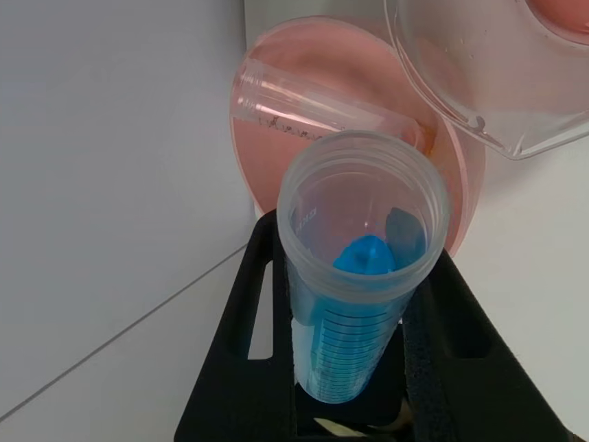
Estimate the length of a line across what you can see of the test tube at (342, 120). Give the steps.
Actual size ≈ 11.3 cm
Opposite edges: (234, 85), (424, 148)
Size in the image = √((424 − 234)² + (148 − 85)²) = 200 px
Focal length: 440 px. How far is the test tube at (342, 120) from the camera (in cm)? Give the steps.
Distance from the camera = focal length × actual size / size in the image = 440 × 11.3 / 200 = 24.9 cm
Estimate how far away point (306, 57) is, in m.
0.245
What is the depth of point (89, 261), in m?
0.308
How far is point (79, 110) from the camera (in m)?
0.253
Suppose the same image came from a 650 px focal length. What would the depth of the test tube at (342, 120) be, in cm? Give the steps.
Distance from the camera = focal length × actual size / size in the image = 650 × 11.3 / 200 = 36.7 cm
